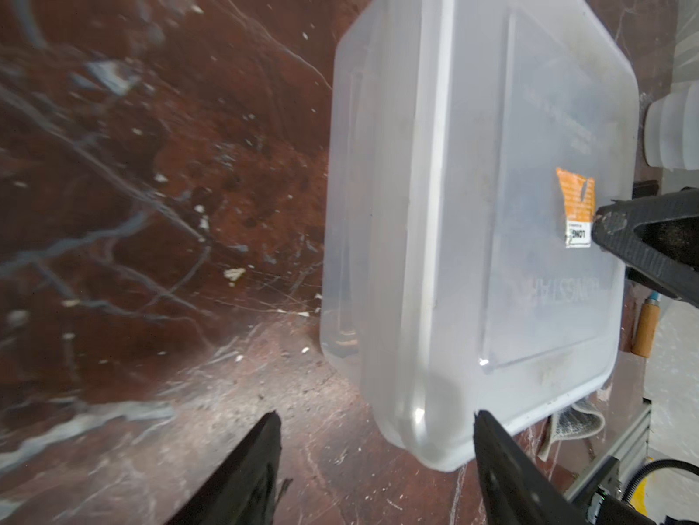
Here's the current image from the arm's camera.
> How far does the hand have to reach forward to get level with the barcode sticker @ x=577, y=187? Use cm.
7.5
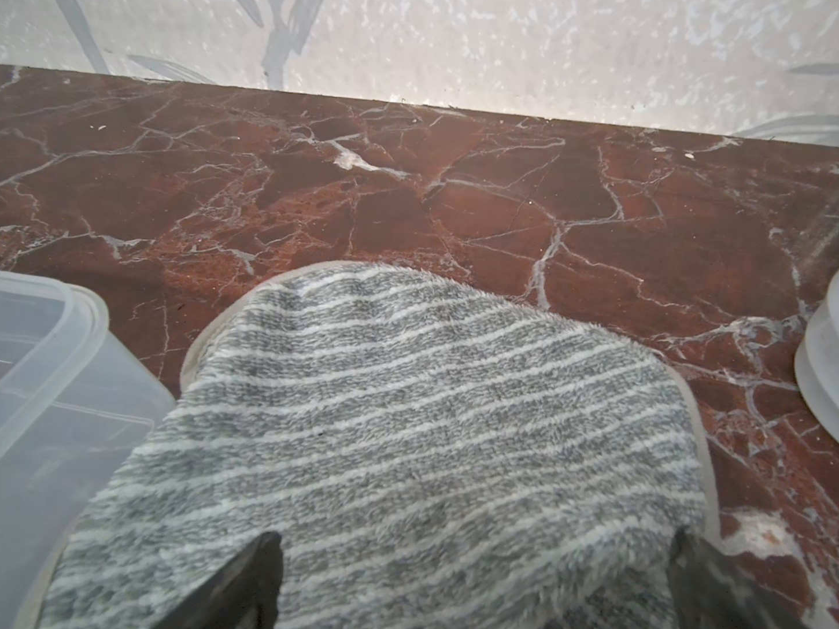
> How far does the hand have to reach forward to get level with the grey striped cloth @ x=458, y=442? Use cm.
6.9
